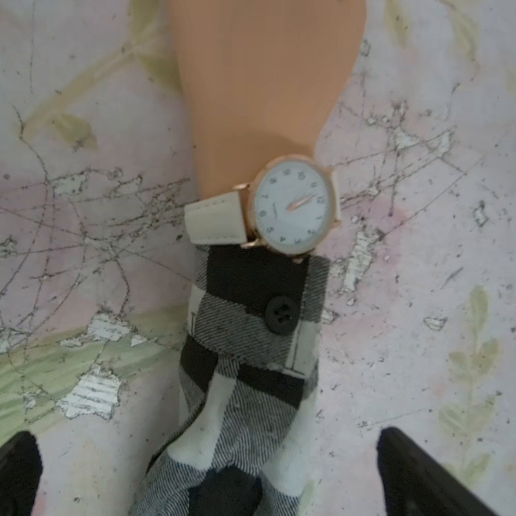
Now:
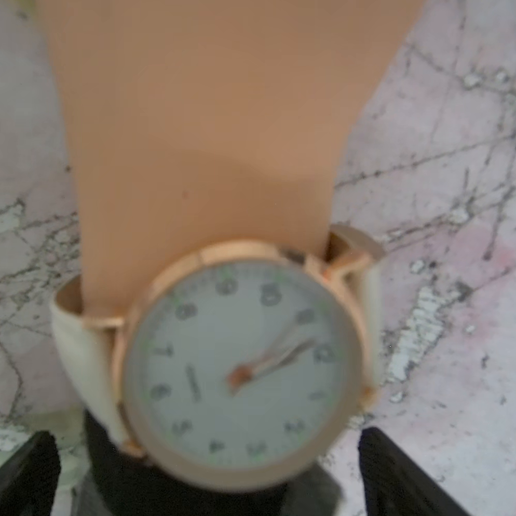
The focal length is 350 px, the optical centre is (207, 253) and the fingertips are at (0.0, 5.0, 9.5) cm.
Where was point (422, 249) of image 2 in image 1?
[356, 209]
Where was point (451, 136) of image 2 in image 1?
[364, 148]
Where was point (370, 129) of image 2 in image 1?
[324, 143]
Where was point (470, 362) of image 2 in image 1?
[389, 279]
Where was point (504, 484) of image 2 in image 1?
[419, 364]
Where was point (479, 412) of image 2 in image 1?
[398, 312]
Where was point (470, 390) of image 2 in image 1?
[391, 297]
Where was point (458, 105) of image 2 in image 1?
[366, 132]
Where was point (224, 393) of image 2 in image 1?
[285, 214]
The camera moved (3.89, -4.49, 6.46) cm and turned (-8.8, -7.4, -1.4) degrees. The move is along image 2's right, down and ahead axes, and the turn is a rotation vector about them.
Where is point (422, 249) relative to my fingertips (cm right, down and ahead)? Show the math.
In image 1: (356, 209)
Lens distortion: small
Without the rotation = (356, 209) rotated by (8.8, 7.4, 1.4) degrees = (421, 152)
Parallax in y = 152 - 249 = -97 px
Pixels from centre = 152 - 253 = -101 px
Depth = (focal length · move down - pixels from centre · move ahead) / parallax = (350 · (-4.49) - (-101) · 6.46) / (-97) = (-1571.5 - (-652.46)) / (-97) = -919.04 / (-97) = 9.5 cm
Right of the camera = (x - centre x) · depth / focal length = (422 - 207) · 9.5 / 350 = 5.8 cm
Down from the camera = (y - centre y) · depth / focal length = (249 - 253) · 9.5 / 350 = -0.1 cm
From the fingertips = (right, down, depth) - fingertips = (5.8, -0.1, 9.5) - (0.0, 5.0, 9.5) = (5.8, -5.1, 0.0) cm
Is that point where the fingertips would close? no
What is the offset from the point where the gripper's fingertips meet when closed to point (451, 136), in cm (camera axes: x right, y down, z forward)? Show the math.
In image 1: (364, 148)
Lens distortion: small, but non-square pixels can throw off triangulation
Depth by eye ≈ 9.4 cm
Right of the camera ≈ 6.6 cm
Down from the camera ≈ -3.0 cm
From the fingertips = (right, down, depth) - fingertips = (6.6, -3.0, 9.4) - (0.0, 5.0, 9.5) = (6.6, -8.0, -0.1) cm
Is that point where the fingertips would close? no
